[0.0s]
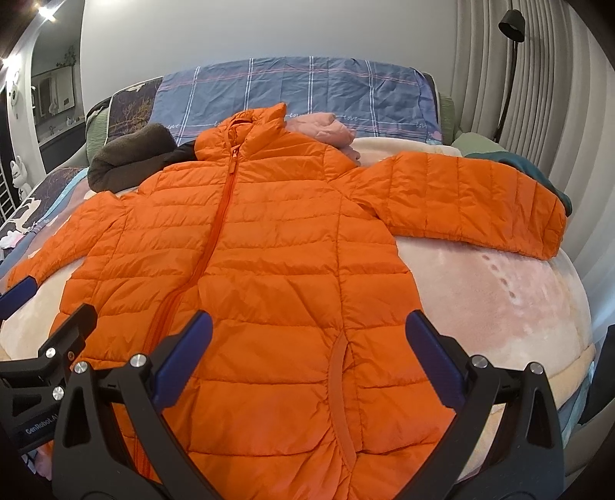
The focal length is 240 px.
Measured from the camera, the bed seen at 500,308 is 0.195 meters away.
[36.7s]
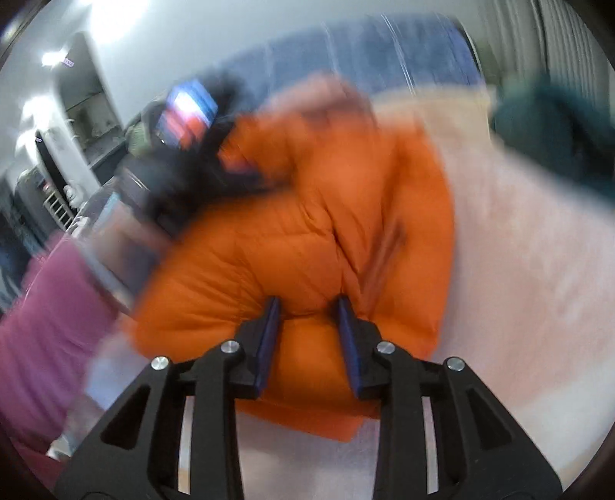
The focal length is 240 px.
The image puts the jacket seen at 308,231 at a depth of 0.119 meters.
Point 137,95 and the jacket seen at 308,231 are 2.016 meters apart.
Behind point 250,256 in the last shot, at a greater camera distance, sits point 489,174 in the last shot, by 0.096 meters.
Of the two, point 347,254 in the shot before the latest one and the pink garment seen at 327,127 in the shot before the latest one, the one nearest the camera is point 347,254 in the shot before the latest one.
